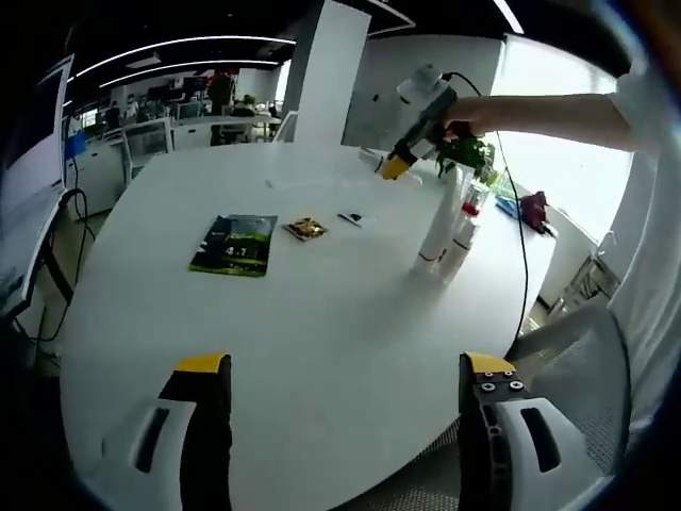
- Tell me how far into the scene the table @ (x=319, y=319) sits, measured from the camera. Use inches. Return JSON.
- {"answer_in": 10.0}
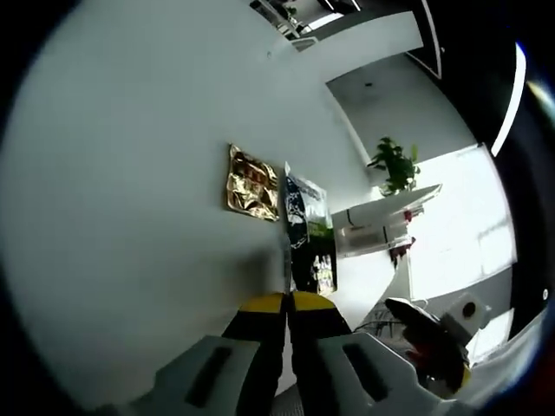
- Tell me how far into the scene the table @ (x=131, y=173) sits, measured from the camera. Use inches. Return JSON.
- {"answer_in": 3.2}
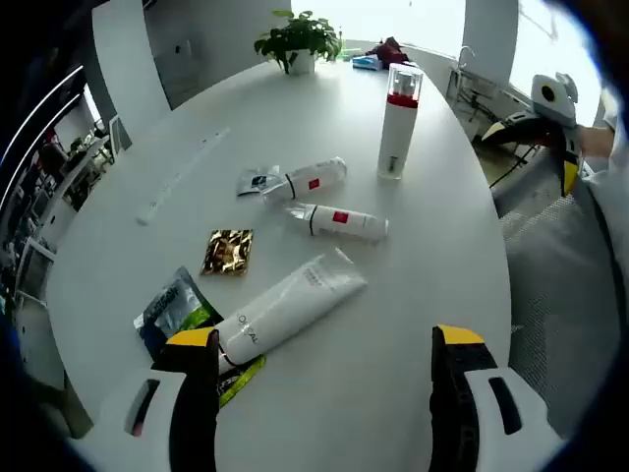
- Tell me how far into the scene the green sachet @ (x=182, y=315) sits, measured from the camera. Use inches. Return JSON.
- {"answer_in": 7.5}
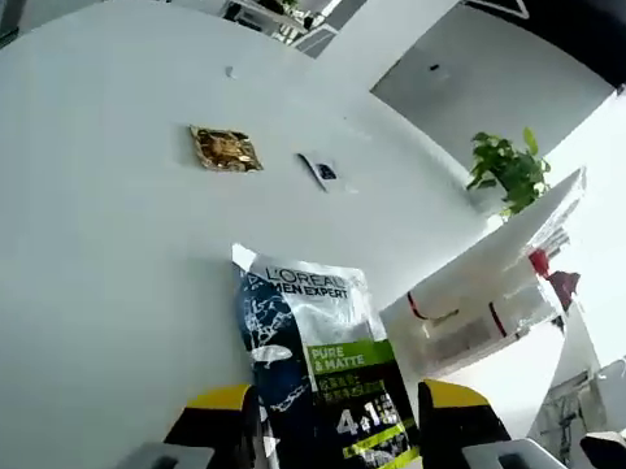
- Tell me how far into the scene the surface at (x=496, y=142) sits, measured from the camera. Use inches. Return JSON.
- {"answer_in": 30.2}
